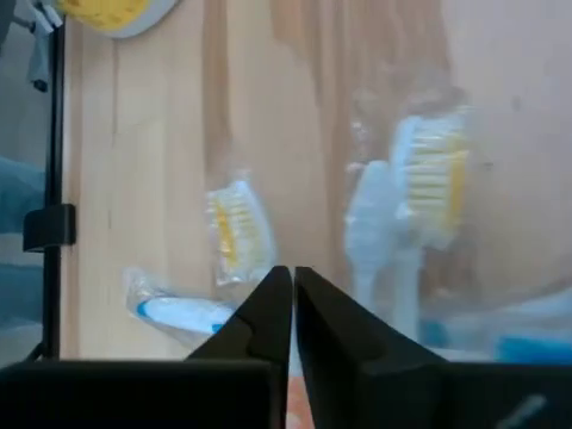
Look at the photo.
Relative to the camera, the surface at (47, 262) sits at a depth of 24.2 cm.
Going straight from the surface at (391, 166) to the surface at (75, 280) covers 19.6 cm.
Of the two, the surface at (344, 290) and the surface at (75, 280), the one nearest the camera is the surface at (344, 290).
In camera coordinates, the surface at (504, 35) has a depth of 11.9 cm.
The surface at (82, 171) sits 23.1 cm from the camera.
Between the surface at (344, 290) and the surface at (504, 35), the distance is 9.2 cm.
